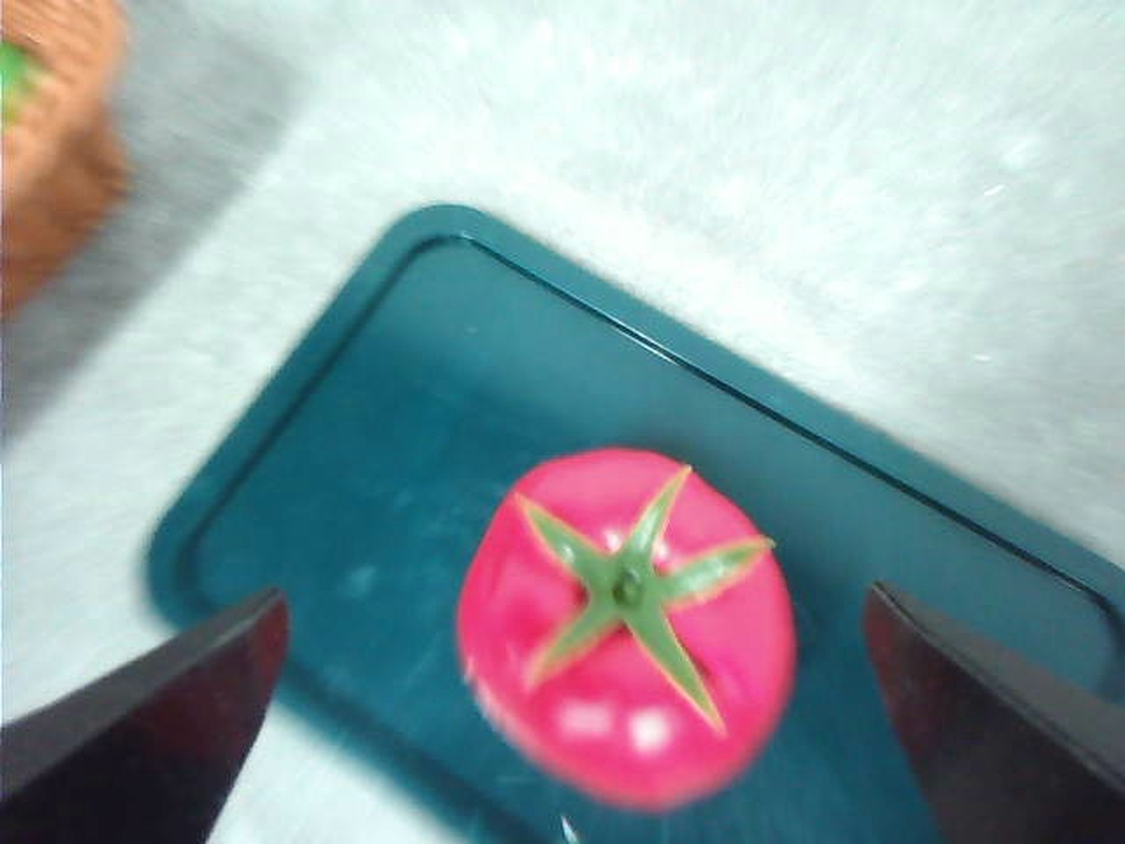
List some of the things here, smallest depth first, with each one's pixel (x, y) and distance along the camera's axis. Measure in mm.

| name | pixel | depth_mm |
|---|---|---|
| red tomato | [623, 623] | 163 |
| brown wicker basket | [64, 159] | 235 |
| dark green tray | [463, 354] | 253 |

